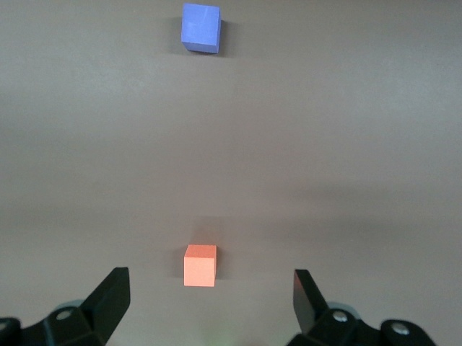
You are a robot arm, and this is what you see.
The vertical direction in the picture that takes the orange block at <199, 264> to the purple block at <199, 27> is up.
To avoid the orange block at <199, 264>, the gripper should sidestep right.
Horizontally, the gripper falls on this side of the purple block at <199, 27> in the photo: right
